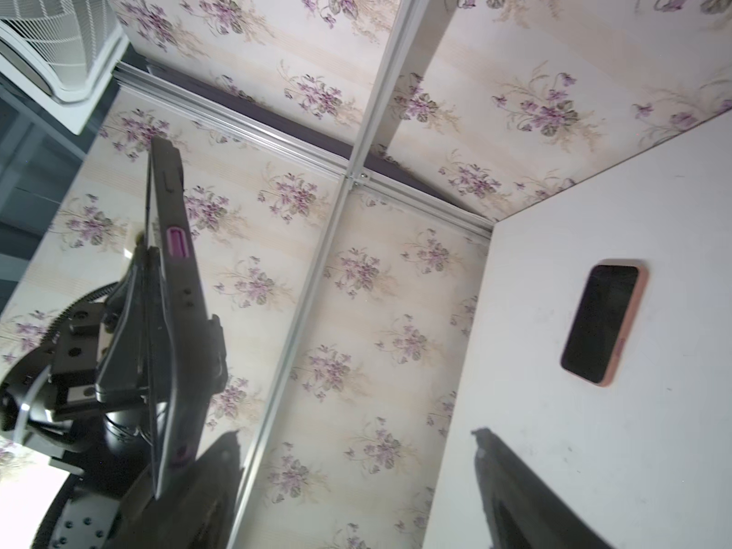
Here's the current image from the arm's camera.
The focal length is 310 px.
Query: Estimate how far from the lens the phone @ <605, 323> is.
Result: about 42 cm
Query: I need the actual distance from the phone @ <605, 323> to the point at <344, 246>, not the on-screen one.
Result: about 52 cm
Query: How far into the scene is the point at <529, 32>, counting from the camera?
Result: about 42 cm
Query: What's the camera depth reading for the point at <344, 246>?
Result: about 76 cm
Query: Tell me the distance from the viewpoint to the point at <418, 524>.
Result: about 71 cm
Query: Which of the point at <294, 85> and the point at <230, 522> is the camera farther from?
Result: the point at <294, 85>
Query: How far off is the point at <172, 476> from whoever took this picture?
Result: about 8 cm
